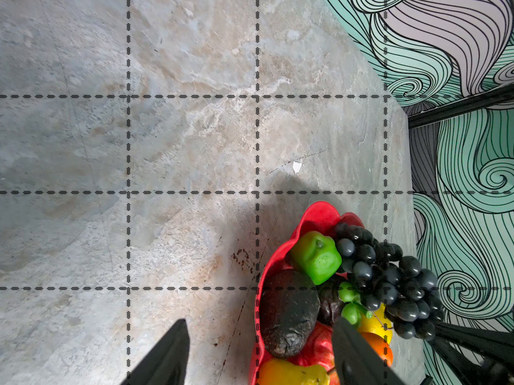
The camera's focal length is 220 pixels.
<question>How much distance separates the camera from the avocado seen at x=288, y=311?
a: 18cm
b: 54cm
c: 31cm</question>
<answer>a</answer>
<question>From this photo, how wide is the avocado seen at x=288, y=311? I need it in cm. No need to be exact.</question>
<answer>5cm</answer>
